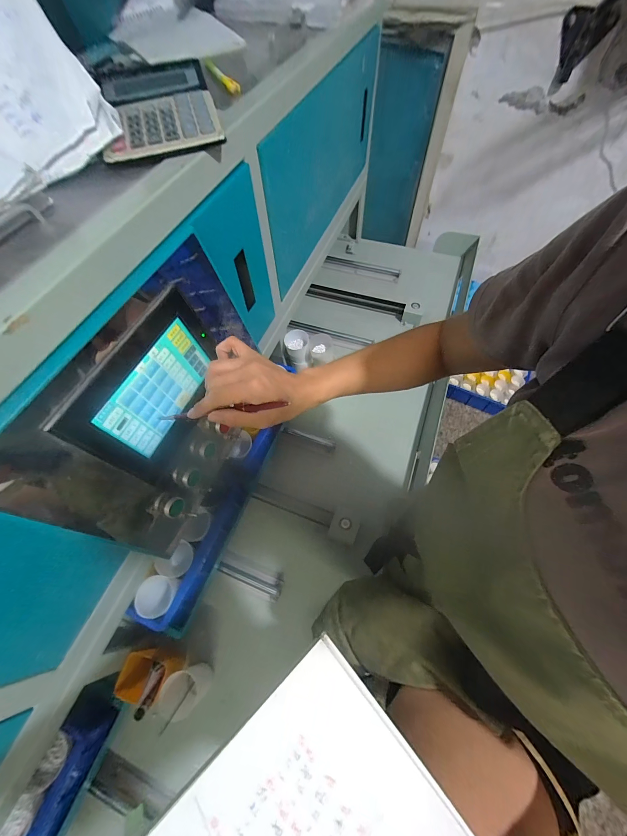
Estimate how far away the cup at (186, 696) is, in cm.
55.0
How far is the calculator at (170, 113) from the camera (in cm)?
38.6
